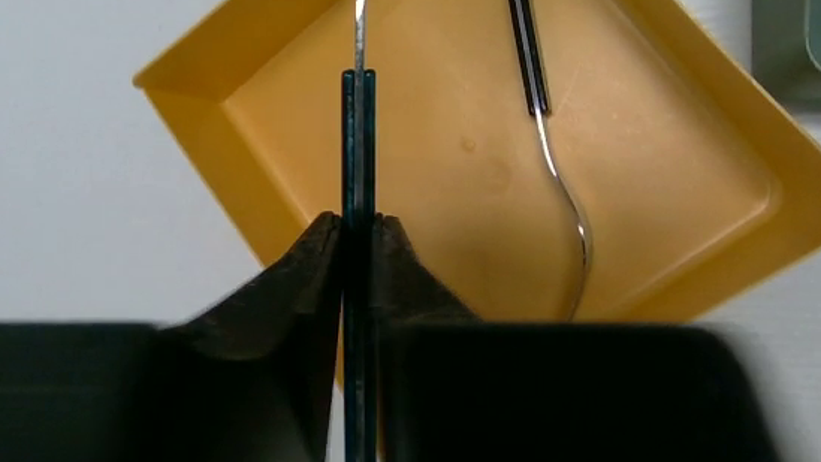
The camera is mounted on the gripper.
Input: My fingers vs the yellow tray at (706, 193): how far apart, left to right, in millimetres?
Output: 136 right
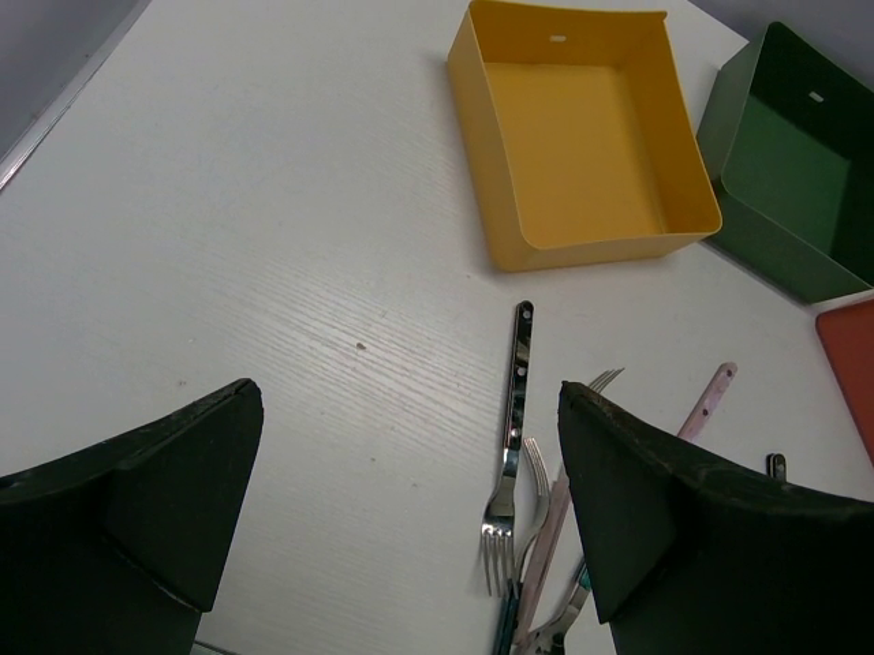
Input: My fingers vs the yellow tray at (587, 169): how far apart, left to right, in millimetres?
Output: 145 right
